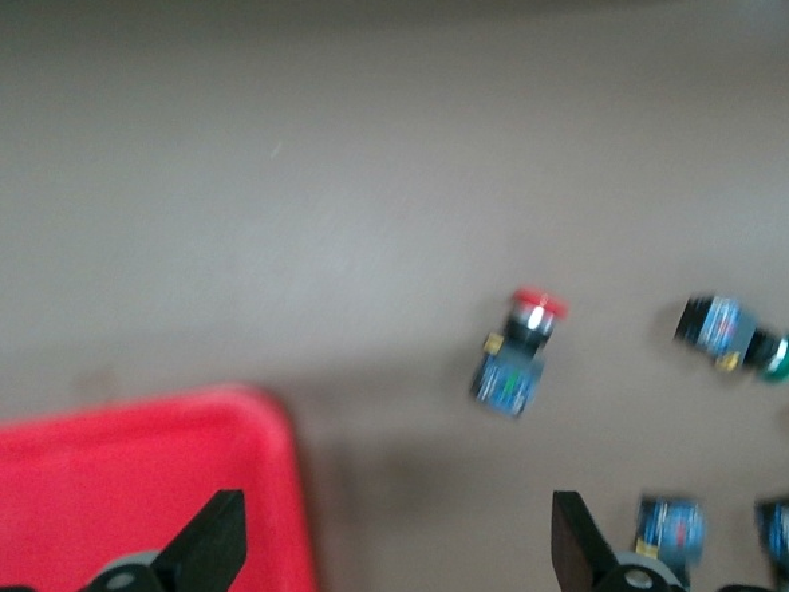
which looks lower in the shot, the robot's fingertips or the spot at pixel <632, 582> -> the spot at pixel <632, 582>
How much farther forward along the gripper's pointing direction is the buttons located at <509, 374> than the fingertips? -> 17.4 cm
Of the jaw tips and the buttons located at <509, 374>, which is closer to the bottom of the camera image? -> the jaw tips
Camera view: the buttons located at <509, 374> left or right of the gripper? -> right
